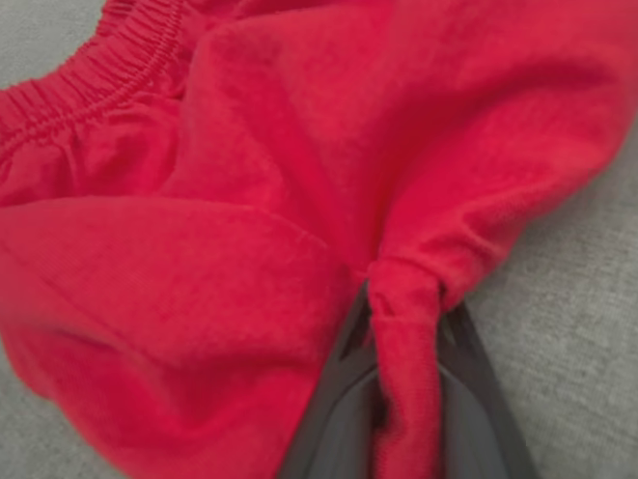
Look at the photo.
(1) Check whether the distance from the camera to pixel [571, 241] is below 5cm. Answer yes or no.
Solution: no
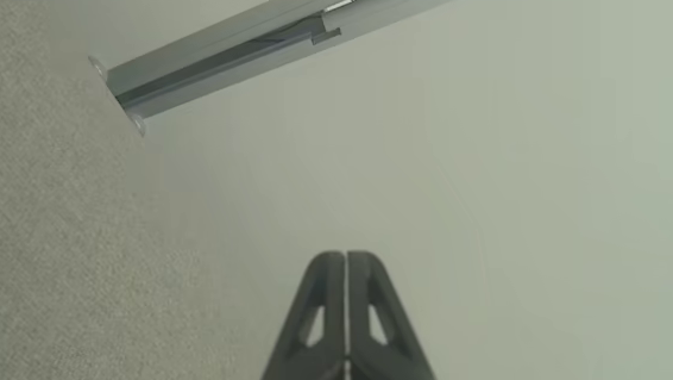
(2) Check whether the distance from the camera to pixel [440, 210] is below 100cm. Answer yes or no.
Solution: yes
